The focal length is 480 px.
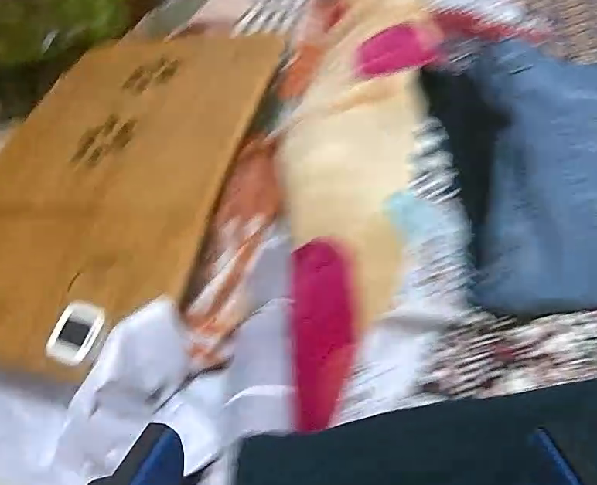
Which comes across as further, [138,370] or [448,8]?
[448,8]

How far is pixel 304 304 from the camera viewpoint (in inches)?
11.80

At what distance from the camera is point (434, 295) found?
295mm

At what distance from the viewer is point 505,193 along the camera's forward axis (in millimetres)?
338

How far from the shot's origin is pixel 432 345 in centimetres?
27.9

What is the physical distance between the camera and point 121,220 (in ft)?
1.33

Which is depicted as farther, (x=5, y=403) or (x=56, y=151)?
(x=56, y=151)

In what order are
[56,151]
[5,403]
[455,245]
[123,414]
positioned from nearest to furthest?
[123,414]
[455,245]
[5,403]
[56,151]

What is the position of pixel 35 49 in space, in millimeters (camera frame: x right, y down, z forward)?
(-774, -580, 1158)

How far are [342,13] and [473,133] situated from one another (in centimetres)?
35.6

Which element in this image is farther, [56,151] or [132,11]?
[132,11]

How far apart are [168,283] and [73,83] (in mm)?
415

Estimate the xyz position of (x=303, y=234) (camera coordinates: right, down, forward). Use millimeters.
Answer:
(4, -6, 338)

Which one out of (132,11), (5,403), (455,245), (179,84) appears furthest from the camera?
(132,11)

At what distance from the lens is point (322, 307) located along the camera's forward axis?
0.29m

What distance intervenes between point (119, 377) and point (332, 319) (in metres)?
0.14

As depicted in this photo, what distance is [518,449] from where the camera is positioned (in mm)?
177

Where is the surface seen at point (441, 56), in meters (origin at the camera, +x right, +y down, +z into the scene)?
(0.145, -0.202, 0.465)

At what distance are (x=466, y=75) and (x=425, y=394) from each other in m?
0.33

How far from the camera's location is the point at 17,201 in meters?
0.45

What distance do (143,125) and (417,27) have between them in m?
0.33

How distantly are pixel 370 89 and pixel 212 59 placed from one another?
0.23 metres

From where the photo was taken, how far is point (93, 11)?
1059mm
